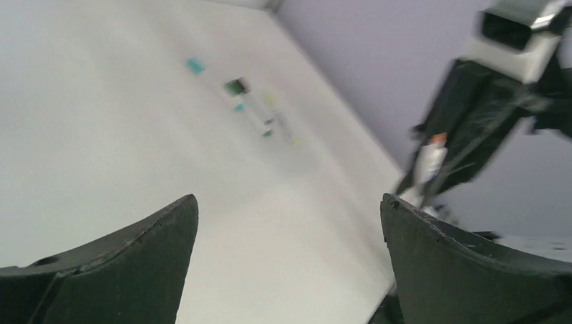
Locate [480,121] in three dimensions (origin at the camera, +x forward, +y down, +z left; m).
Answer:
(0.248, -0.033, -0.160)

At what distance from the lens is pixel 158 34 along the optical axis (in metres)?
0.538

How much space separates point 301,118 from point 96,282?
58.3 cm

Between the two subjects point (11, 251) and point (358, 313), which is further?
point (358, 313)

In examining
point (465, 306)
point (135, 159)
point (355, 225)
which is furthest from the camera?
point (355, 225)

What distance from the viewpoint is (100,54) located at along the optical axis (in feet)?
1.441

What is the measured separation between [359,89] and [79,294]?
0.803 meters

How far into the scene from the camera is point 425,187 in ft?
0.839

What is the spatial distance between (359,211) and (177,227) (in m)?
0.480

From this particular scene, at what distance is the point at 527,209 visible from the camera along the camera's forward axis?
0.652m

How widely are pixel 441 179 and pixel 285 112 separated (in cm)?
39.8

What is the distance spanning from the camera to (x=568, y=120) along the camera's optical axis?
0.280 meters

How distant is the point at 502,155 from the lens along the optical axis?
0.655 m

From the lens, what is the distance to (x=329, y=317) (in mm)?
394

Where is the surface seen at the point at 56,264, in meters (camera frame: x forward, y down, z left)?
(0.069, 0.023, 0.051)

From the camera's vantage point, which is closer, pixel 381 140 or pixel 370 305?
pixel 370 305

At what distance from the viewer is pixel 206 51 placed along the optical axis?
587 mm

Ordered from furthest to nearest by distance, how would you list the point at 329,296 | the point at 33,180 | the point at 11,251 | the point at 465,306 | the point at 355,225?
the point at 355,225, the point at 329,296, the point at 33,180, the point at 11,251, the point at 465,306

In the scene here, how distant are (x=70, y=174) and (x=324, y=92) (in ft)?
1.904

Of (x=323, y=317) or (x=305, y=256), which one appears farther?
(x=305, y=256)

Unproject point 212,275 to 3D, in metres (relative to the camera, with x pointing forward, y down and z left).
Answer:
(0.344, 0.127, 0.081)

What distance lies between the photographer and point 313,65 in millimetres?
829

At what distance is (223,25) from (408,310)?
0.695m
